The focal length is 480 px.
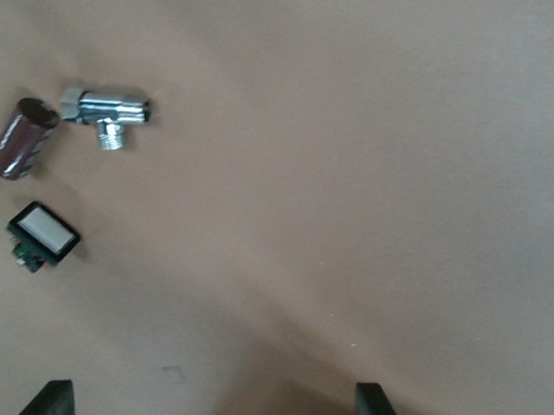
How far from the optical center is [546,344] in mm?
367

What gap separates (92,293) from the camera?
0.425m

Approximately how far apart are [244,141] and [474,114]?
0.146 m

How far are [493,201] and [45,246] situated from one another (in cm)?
33.3

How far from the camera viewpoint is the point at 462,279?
0.352m

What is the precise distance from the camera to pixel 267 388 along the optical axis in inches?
17.55

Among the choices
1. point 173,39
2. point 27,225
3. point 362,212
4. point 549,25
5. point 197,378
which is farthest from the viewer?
point 197,378

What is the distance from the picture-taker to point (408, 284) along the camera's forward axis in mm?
362

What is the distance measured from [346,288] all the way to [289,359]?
0.097m

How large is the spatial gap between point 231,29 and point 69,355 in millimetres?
372

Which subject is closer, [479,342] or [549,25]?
[549,25]

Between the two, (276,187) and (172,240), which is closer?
(276,187)

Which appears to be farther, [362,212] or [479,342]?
[479,342]

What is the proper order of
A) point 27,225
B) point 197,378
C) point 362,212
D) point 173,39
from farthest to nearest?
point 197,378 → point 27,225 → point 362,212 → point 173,39

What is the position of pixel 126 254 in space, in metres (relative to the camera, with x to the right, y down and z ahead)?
(-0.128, 0.040, 0.396)

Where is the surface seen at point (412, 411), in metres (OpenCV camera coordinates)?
(0.121, 0.184, 0.427)

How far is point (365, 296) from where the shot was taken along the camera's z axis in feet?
1.229

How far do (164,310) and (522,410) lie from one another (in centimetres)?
31.7

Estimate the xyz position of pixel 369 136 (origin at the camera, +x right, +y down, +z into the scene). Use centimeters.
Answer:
(5.9, -4.6, 31.3)

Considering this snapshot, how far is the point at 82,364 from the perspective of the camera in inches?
18.83

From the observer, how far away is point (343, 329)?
0.394m

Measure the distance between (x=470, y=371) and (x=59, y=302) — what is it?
372 mm

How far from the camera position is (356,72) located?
0.296 meters
